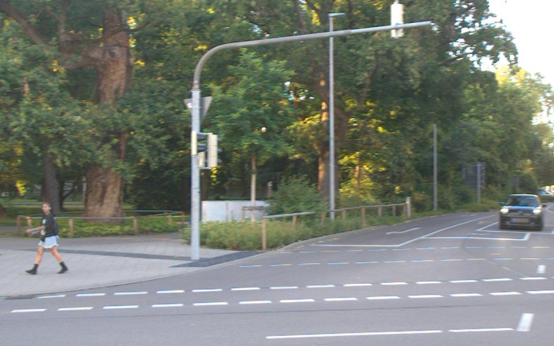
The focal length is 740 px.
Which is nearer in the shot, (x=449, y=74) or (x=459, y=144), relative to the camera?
(x=449, y=74)

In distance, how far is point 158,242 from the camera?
26.2 m

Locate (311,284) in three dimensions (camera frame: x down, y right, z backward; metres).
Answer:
(2.04, 0.66, -14.05)

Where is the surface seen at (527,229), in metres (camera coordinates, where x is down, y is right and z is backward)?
(2.31, 10.82, -31.35)

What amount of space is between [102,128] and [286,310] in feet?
62.7

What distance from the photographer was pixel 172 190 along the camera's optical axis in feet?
200

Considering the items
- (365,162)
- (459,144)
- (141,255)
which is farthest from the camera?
(459,144)

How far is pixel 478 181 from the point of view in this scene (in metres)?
60.3

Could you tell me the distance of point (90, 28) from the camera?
3704cm

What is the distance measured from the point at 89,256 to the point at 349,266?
7.80 metres

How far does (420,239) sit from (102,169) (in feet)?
40.1

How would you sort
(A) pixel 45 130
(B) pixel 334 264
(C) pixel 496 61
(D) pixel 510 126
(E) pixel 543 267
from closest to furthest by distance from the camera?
(E) pixel 543 267 < (B) pixel 334 264 < (A) pixel 45 130 < (C) pixel 496 61 < (D) pixel 510 126

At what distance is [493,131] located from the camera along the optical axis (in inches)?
2483

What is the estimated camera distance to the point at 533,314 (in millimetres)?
9837

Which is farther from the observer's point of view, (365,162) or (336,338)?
(365,162)

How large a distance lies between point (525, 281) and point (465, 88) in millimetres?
26165

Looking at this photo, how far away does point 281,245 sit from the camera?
22088 millimetres

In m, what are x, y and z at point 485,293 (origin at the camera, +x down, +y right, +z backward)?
(1.93, 3.49, -12.17)

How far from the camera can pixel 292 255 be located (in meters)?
20.4

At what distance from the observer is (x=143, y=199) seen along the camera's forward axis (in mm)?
58172

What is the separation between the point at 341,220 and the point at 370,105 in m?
10.9

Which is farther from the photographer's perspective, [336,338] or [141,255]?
[141,255]

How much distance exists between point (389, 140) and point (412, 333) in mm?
29423
